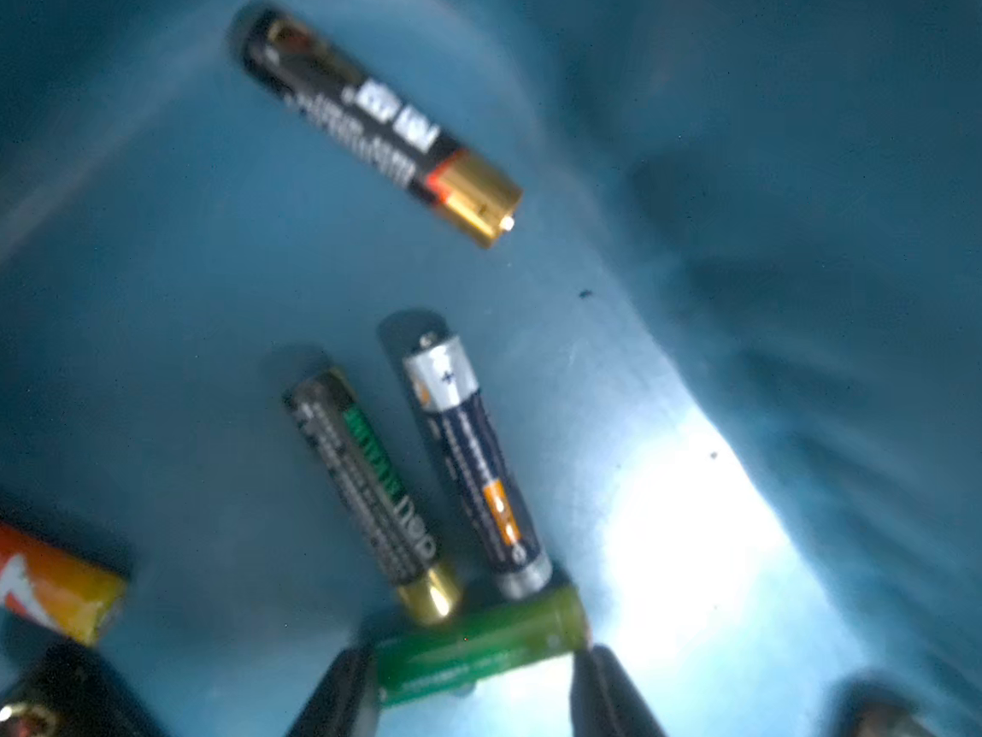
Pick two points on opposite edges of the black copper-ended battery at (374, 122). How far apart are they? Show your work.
Real size ≈ 1.1 cm
Endpoints: (352, 153), (397, 93)
Apparent size = √((397 − 352)² + (153 − 93)²) = 75 px
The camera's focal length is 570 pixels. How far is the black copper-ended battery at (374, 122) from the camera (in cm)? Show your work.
Depth = focal length × real size / apparent size = 570 × 1.1 / 75 = 8.4 cm
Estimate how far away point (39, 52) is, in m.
0.075
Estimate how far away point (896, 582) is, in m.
0.093
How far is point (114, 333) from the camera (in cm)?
9.2
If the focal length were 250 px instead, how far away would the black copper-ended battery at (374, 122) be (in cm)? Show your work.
Depth = focal length × real size / apparent size = 250 × 1.1 / 75 = 3.7 cm
